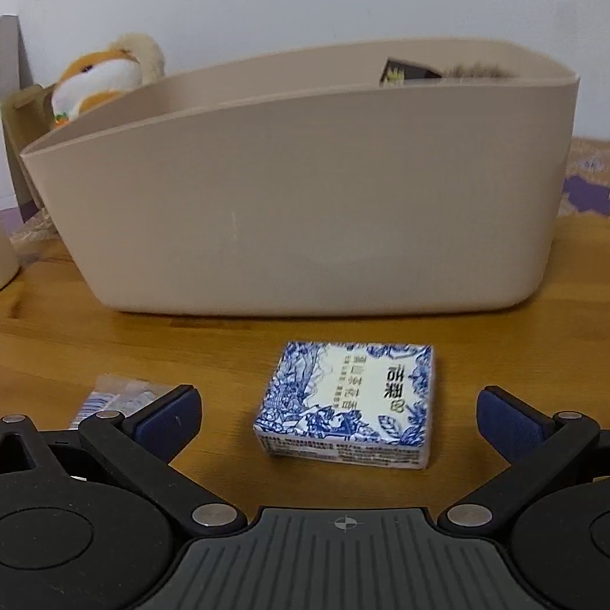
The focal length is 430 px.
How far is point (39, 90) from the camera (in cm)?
45.8
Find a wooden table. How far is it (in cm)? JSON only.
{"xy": [607, 318], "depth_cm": 20.0}
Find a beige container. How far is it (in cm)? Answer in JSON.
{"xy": [302, 207], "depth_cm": 17.2}
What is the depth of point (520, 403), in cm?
11.2
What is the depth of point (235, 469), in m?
0.161
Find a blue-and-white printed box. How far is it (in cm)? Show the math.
Location: (347, 404)
Edges: (263, 396), (432, 408)
Span in the image = √((432 - 263)² + (408 - 396)²) = 169 px
Real span ≈ 6.4 cm
Distance = focal length × real span / span in the image = 430 × 6.4 / 169 = 16.3 cm
